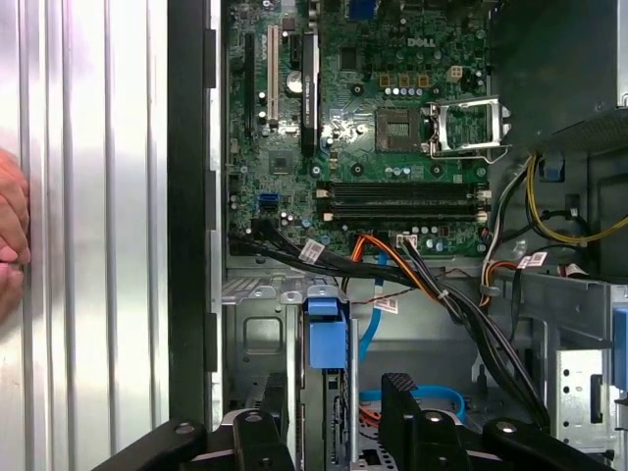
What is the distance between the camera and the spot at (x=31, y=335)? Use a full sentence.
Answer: From the viewpoint of this photo, the spot at (x=31, y=335) is 37.1 centimeters away.
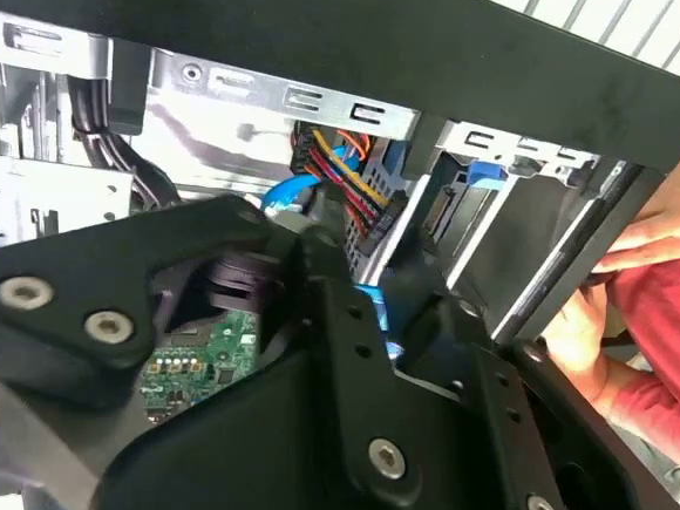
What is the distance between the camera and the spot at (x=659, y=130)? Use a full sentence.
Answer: From the viewpoint of this photo, the spot at (x=659, y=130) is 18.9 centimeters away.
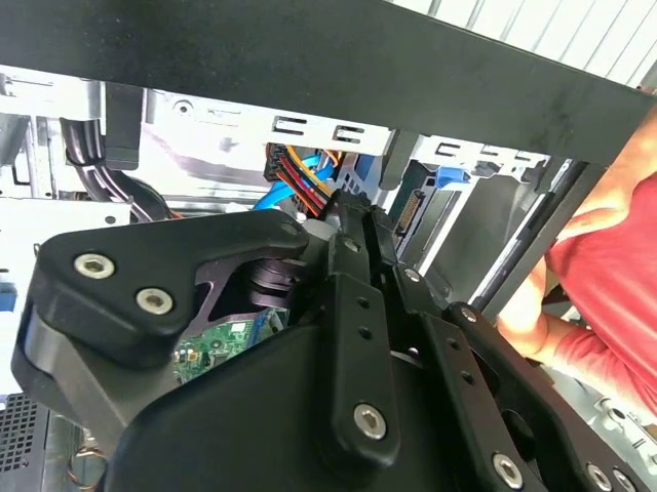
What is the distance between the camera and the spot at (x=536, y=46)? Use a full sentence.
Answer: From the viewpoint of this photo, the spot at (x=536, y=46) is 36.1 centimeters away.
